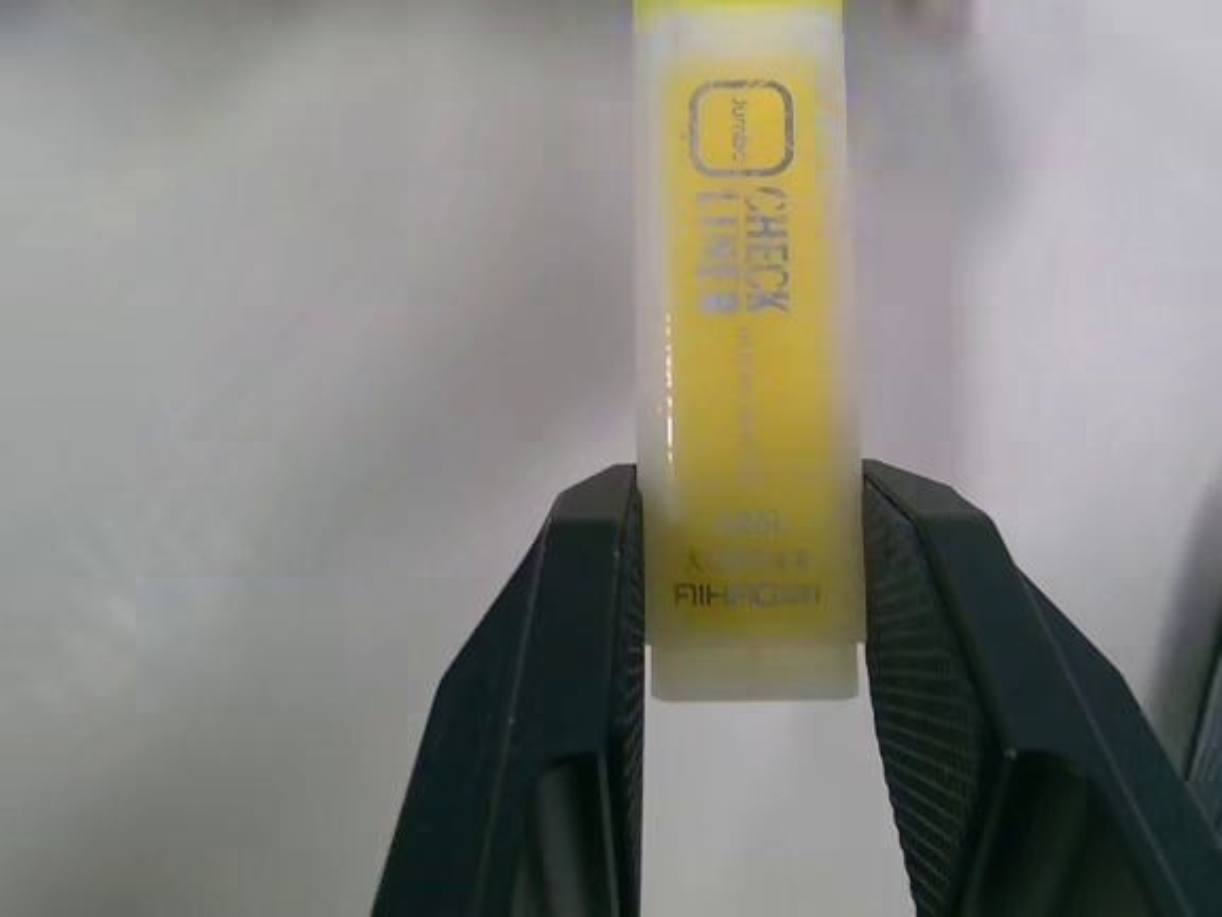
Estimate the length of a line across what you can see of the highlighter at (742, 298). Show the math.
True size ≈ 2.3 cm
Edges: (638, 302), (850, 295)
Apparent size = sqrt((850 - 638)^2 + (302 - 295)^2) = 212 px
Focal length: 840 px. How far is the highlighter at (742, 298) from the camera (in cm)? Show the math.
Distance = focal length * true size / apparent size = 840 * 2.3 / 212 = 9.1 cm
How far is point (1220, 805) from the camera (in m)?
0.164
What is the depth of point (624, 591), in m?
0.072
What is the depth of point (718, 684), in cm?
8.8
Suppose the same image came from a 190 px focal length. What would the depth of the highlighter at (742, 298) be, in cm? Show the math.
Distance = focal length * true size / apparent size = 190 * 2.3 / 212 = 2.1 cm
